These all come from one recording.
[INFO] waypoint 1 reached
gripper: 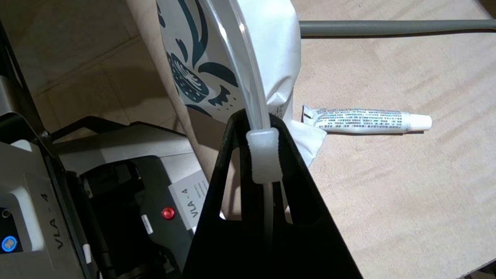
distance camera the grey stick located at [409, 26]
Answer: 21.8 centimeters
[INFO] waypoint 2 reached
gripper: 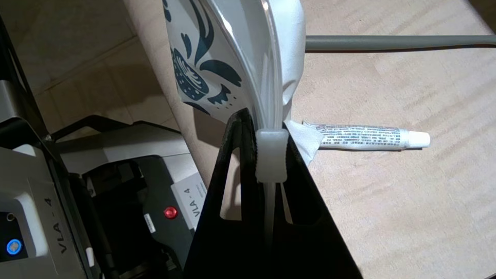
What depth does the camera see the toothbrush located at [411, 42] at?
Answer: 21.9 centimeters
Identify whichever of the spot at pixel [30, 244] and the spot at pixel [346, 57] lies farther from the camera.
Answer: the spot at pixel [30, 244]
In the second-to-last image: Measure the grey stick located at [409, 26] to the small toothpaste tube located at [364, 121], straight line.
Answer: 7.4 centimeters
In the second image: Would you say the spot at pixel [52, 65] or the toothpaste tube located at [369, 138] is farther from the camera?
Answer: the spot at pixel [52, 65]
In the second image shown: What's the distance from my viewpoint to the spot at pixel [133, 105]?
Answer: 108.7 centimeters
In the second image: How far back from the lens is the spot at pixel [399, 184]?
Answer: 20.5 centimeters
